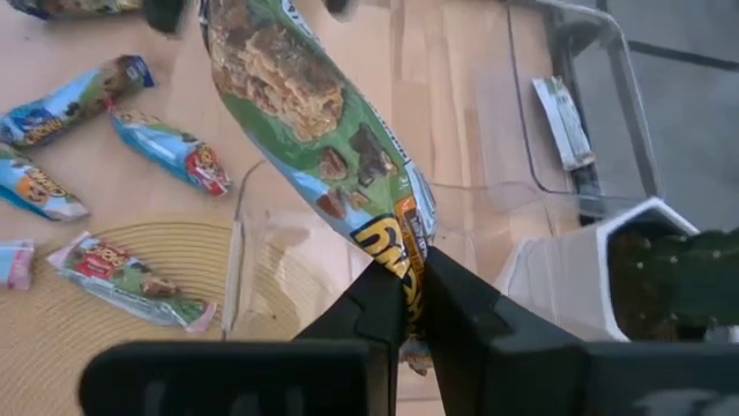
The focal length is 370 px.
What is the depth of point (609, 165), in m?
0.441
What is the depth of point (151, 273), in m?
0.298
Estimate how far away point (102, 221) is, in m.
0.320
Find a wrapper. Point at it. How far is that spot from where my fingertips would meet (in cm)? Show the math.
Where the fingertips would meet: pixel (403, 270), depth ≈ 10.9 cm
Wrapper: pixel (94, 264), depth ≈ 29.1 cm
Ahead = object depth - fingertip depth = 29.1 - 10.9 = 18.2 cm
Right of the fingertips ≈ -22.6 cm
Down from the fingertips ≈ 2.7 cm
Distance = √(ahead² + right² + down²) = √(18.2² + (-22.6)² + 2.7²) = 29.1 cm
